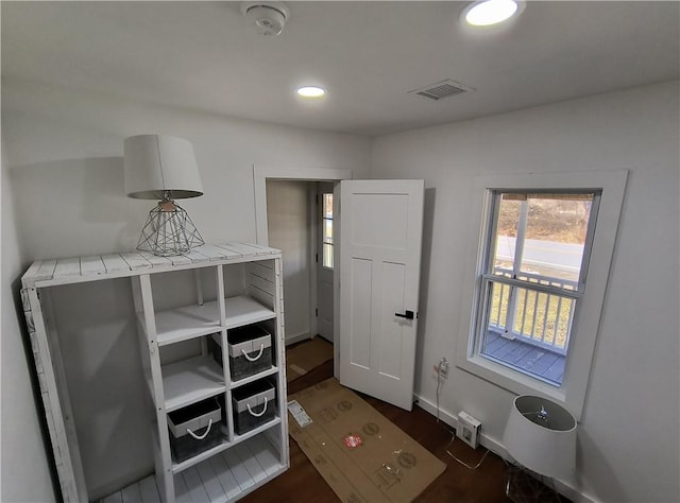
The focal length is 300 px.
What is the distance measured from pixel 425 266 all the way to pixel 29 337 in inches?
94.6

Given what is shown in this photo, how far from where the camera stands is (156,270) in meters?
1.43

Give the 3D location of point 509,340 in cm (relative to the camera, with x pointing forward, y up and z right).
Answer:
(235, -69, 131)

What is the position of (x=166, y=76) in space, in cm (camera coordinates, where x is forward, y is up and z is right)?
(136, 79, -78)

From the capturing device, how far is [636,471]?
161 centimetres

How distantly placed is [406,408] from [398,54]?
260cm

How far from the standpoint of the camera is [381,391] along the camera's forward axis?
2.74m

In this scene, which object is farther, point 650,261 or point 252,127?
point 252,127

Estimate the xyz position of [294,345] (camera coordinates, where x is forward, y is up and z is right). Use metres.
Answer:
(3.71, -1.15, -0.55)

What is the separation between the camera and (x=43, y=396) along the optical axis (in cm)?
122

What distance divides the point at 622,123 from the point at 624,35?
72cm

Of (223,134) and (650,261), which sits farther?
(223,134)

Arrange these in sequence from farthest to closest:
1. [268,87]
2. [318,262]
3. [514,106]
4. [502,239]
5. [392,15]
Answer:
[318,262] → [502,239] → [514,106] → [268,87] → [392,15]

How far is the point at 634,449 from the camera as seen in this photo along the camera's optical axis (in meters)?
1.61

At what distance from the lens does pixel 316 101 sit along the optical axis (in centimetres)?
170

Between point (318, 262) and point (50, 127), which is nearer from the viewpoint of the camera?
point (50, 127)

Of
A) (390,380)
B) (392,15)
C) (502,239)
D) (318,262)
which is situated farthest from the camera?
(318,262)

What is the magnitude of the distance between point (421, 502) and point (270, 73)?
2.48 meters

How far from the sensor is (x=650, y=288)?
58.9 inches

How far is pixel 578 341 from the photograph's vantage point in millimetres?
1748

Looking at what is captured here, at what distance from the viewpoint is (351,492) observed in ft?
6.19

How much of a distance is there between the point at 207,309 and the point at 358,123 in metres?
1.67

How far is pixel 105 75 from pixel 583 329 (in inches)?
108
